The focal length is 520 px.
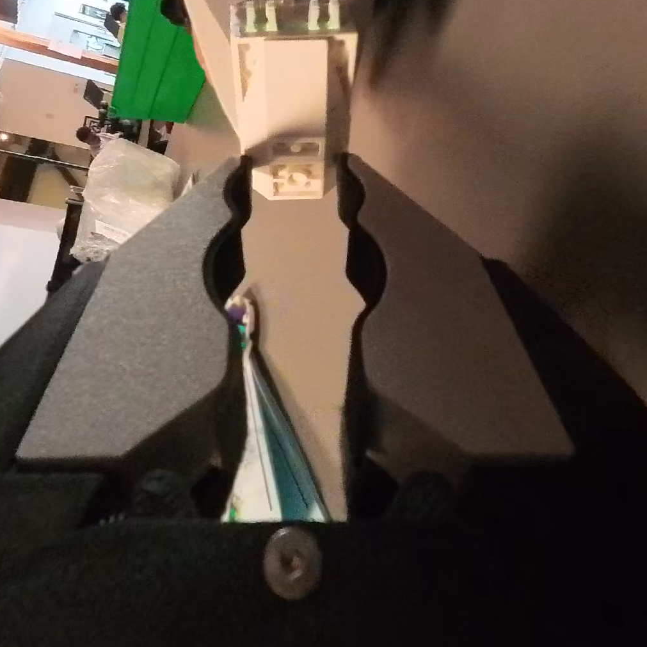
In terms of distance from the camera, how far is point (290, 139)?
0.140 meters

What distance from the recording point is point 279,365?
26.2 cm

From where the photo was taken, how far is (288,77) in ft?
0.425

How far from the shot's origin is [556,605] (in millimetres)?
56

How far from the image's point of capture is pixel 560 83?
0.383 feet

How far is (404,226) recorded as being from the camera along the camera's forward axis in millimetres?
103

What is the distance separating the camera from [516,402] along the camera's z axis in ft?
0.247

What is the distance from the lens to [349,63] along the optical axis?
128 millimetres
